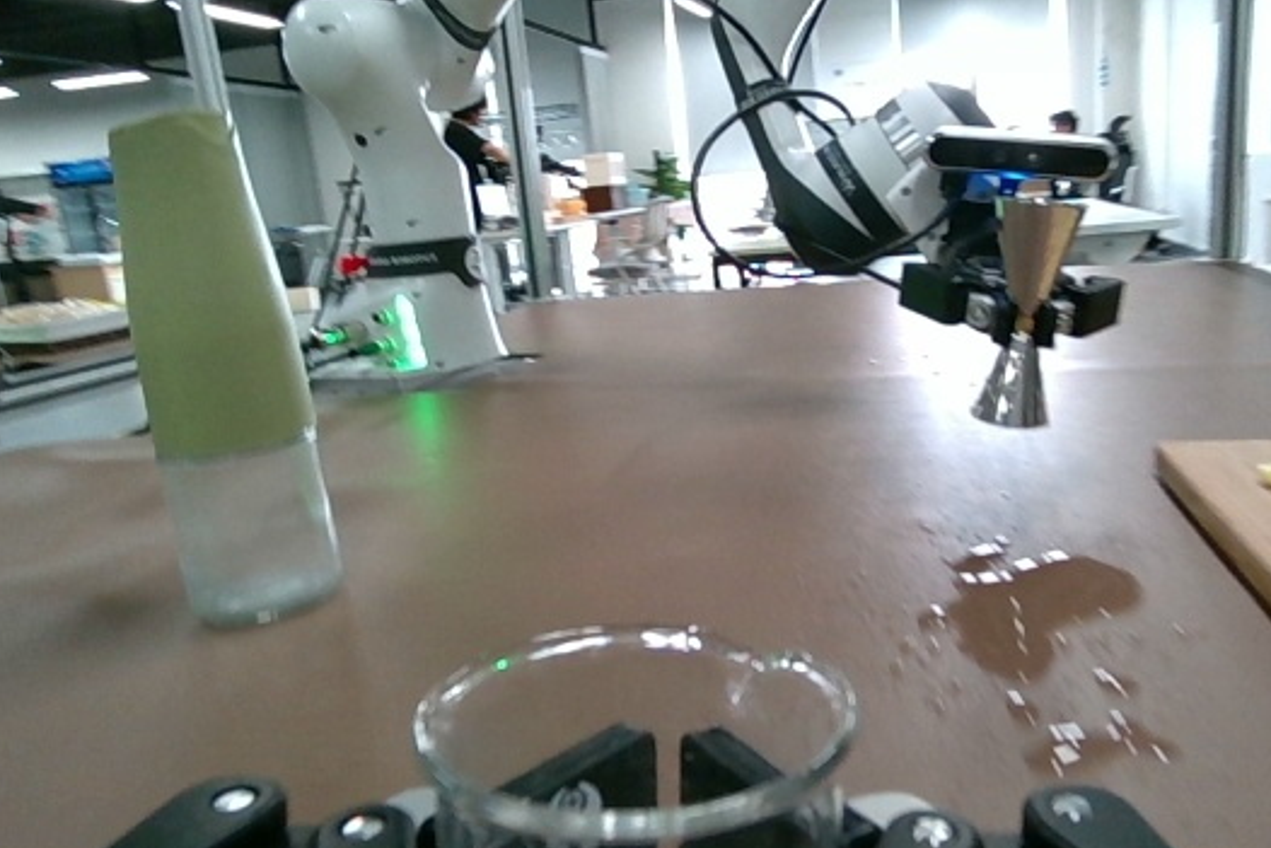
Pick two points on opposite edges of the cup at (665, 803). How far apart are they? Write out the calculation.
Actual size ≈ 4.7 cm
Edges: (438, 803), (839, 803)
Size in pixels = 839 - 438 = 401 px
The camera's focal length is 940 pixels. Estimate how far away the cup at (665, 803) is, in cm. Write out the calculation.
Distance = focal length * actual size / size in pixels = 940 * 4.7 / 401 = 11.0 cm
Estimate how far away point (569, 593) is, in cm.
45.2
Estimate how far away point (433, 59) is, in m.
0.925
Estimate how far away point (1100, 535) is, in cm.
46.7
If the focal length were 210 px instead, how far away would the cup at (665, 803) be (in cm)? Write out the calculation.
Distance = focal length * actual size / size in pixels = 210 * 4.7 / 401 = 2.5 cm
